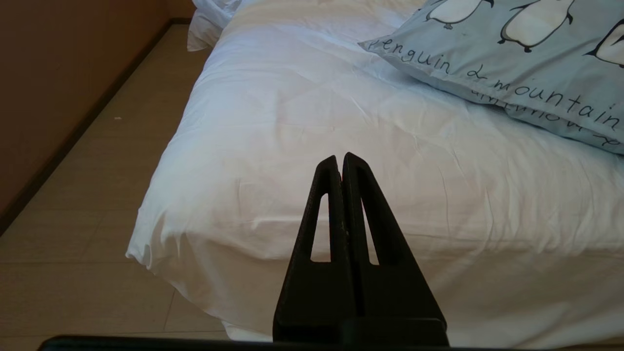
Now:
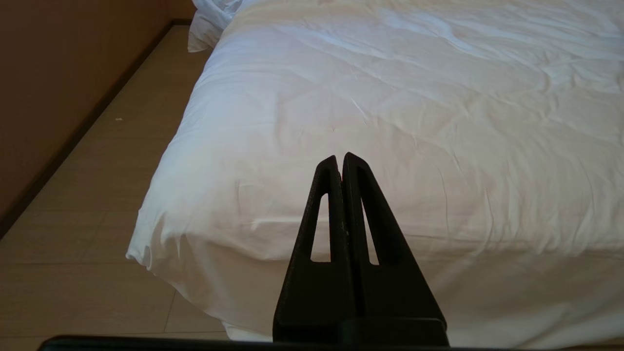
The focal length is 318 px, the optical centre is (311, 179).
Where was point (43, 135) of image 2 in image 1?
[42, 134]
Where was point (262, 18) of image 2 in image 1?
[262, 17]
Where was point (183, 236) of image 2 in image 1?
[183, 235]
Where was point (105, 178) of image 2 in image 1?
[104, 177]
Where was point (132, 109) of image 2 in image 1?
[132, 108]
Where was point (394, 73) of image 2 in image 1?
[394, 72]
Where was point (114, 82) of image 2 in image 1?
[114, 81]
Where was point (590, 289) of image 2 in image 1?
[589, 289]
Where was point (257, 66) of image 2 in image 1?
[257, 65]
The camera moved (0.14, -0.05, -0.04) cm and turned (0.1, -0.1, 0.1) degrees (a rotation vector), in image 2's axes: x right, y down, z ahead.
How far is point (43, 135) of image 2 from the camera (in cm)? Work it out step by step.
In image 1: (42, 134)
Lens distortion: small
With the camera's turn undone = (42, 134) rotated by (-0.1, 0.1, -0.1) degrees = (43, 135)
Parallax in x = 43 - 43 = 0 px, too small to triangulate
Depth ≈ 115.7 cm
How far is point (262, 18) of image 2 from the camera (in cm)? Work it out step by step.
In image 1: (262, 17)
Lens distortion: small
With the camera's turn undone = (262, 17) rotated by (-0.1, 0.1, -0.1) degrees = (262, 18)
Parallax in x = 262 - 262 = 0 px, too small to triangulate
Depth ≈ 77.3 cm
